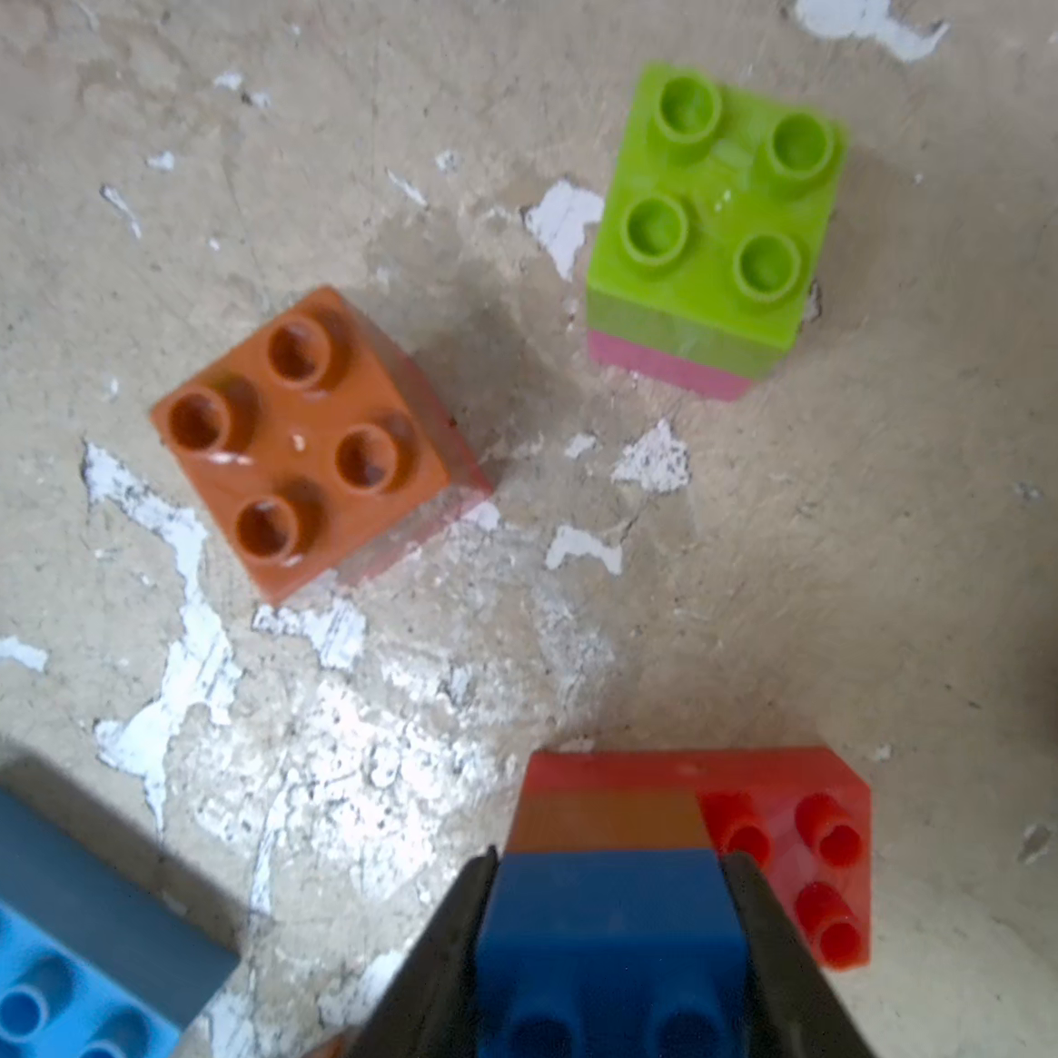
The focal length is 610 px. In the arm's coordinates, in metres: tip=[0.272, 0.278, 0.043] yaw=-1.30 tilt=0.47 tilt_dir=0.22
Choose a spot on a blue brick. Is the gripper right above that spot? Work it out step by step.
Blue brick: at (4, 970)
Spot straight below the gripper: (603, 802)
Offset right in the picture: about -0.106 m
Offset up in the picture: about -0.020 m
Picture right, in the arm's axes = (cos(yaw), sin(yaw)) = (cos(-1.30), sin(-1.30)) = (0.267, -0.964)
Picture up, in the arm's axes = (-sin(yaw), cos(yaw)) = (0.964, 0.267)
Move = offset right * picture right + offset up * picture up = -0.106 * (0.267, -0.964) + (-0.020) * (0.964, 0.267) = (-0.048, 0.097) m
Target = tip + move = (0.272, 0.278) + (-0.048, 0.097) = (0.224, 0.375) m
Length of the move = sqrt((-0.048)^2 + 0.097^2) = 0.108 m
Lined up (within 0.02 m)? 0.108 >= 0.02, so no
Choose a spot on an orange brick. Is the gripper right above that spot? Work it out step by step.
Orange brick: at (313, 437)
Spot straight below the gripper: (603, 802)
Offset right in the picture: about -0.043 m
Offset up in the picture: about 0.065 m
Picture right, in the arm's axes = (cos(yaw), sin(yaw)) = (cos(-1.30), sin(-1.30)) = (0.267, -0.964)
Picture up, in the arm's axes = (-sin(yaw), cos(yaw)) = (0.964, 0.267)
Move = offset right * picture right + offset up * picture up = -0.043 * (0.267, -0.964) + 0.065 * (0.964, 0.267) = (0.051, 0.059) m
Target = tip + move = (0.272, 0.278) + (0.051, 0.059) = (0.323, 0.337) m
Length of the move = sqrt(0.051^2 + 0.059^2) = 0.078 m
Lined up (within 0.02 m)? 0.078 >= 0.02, so no
